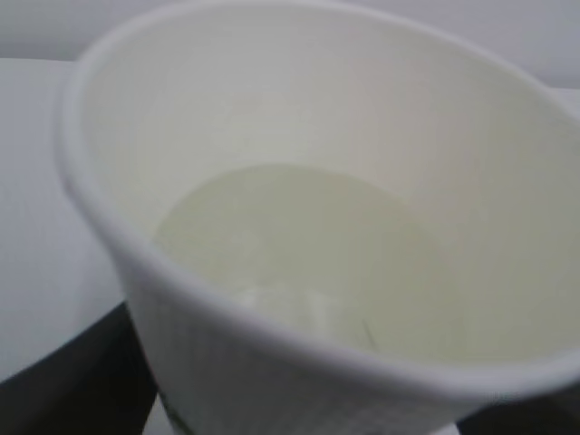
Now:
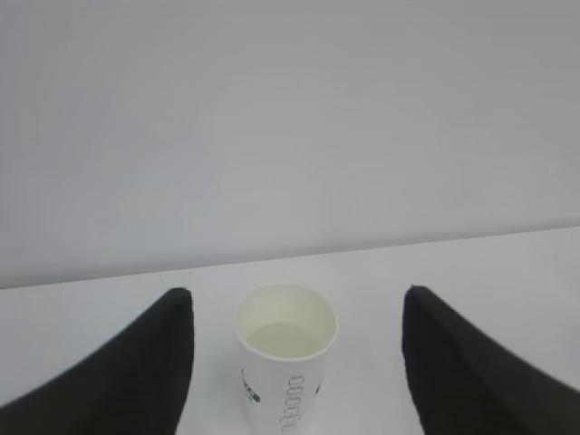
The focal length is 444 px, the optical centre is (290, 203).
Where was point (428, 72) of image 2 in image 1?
out of view
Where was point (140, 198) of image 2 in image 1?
out of view
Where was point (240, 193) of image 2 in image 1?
out of view
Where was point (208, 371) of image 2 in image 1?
[78, 278]
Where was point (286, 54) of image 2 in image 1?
out of view
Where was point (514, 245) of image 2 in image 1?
out of view
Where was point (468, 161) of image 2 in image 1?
out of view
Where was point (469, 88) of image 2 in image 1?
out of view
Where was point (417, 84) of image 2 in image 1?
out of view
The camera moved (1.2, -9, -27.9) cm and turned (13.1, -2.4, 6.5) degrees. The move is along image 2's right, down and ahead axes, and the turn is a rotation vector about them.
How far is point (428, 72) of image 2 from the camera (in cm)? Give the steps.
Same point in image 1: out of view, so can't triangulate
Depth: about 53.8 cm
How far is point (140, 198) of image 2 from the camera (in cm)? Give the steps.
Same point in image 1: out of view, so can't triangulate
Depth: about 54.7 cm
